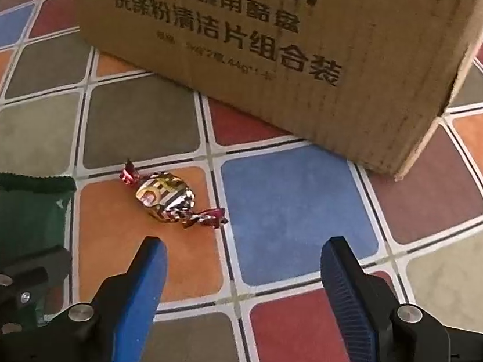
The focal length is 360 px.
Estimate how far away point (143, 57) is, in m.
0.210
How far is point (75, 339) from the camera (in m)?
0.065
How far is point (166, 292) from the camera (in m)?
0.143
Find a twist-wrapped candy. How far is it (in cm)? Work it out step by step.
Pixel: (165, 194)
Opposite edges: (157, 219), (185, 181)
Size in pixels = sqrt((185 - 157)**2 + (219 - 181)**2) = 47 px
True size ~ 2.1 cm
Distance = focal length * true size / size in pixels = 360 * 2.1 / 47 = 16.1 cm
